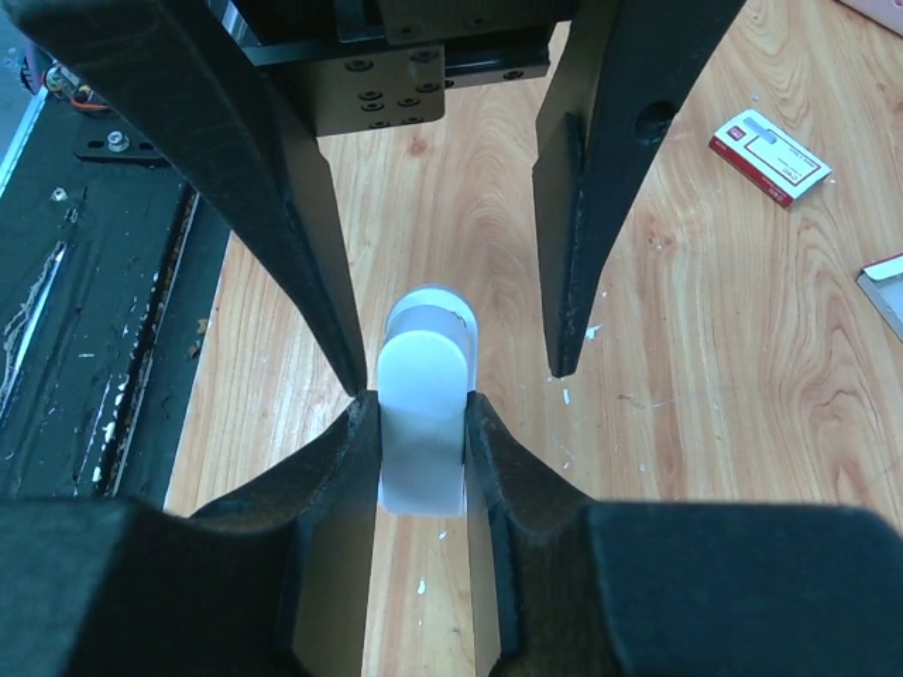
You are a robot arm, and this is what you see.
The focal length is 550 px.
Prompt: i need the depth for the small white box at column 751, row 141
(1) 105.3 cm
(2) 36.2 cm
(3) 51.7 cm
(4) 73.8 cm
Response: 2

